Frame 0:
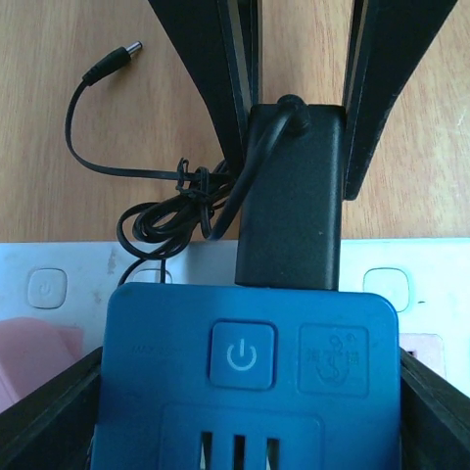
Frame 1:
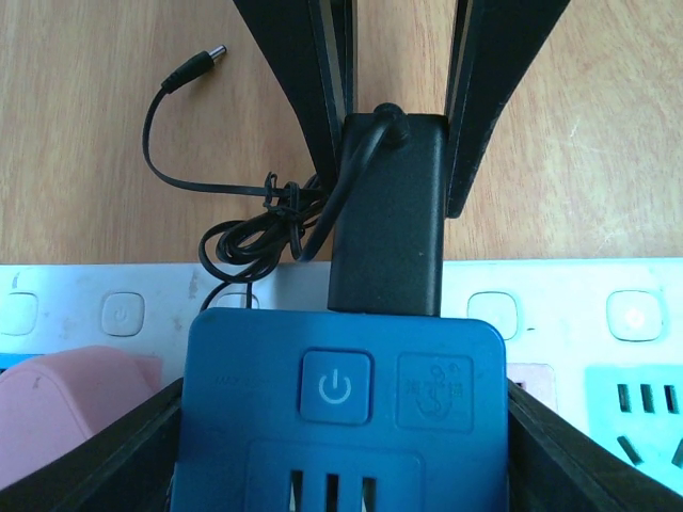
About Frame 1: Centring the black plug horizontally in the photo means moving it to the right.
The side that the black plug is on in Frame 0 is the left.
